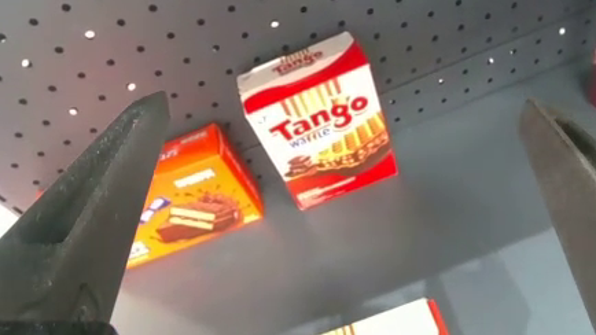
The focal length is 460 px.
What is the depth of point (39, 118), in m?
0.312
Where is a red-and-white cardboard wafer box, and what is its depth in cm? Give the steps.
Pixel: (309, 92)
Edge pixels: (263, 144), (378, 100)
Apparent size = √((378 − 263)² + (144 − 100)²) = 123 px
True size ≈ 8.8 cm
Depth = focal length × true size ÷ apparent size = 460 × 8.8 ÷ 123 = 32.9 cm
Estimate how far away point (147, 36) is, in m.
0.297
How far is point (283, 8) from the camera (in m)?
0.315
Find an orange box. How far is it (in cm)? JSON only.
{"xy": [202, 199], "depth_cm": 35.3}
